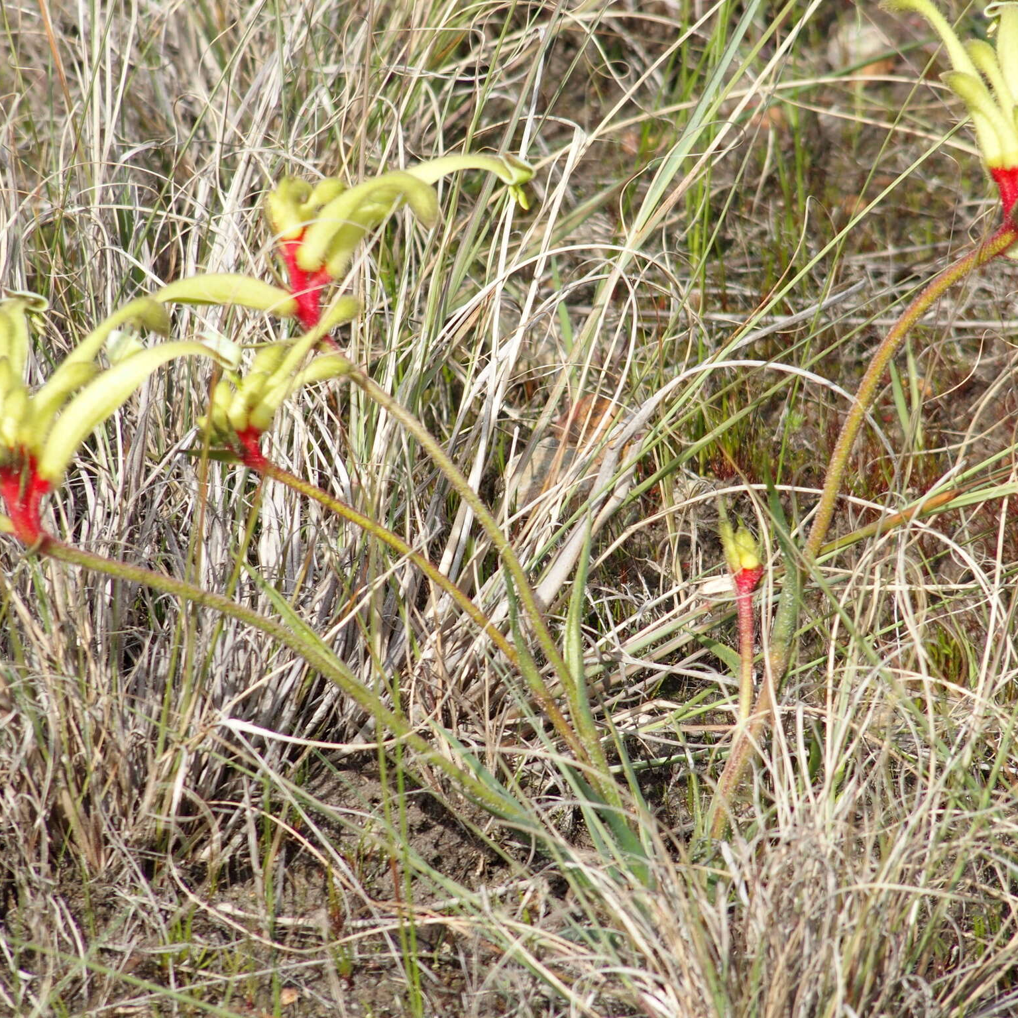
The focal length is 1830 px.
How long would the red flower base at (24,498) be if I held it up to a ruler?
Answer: 0.03 m
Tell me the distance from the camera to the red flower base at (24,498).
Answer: 0.53 m
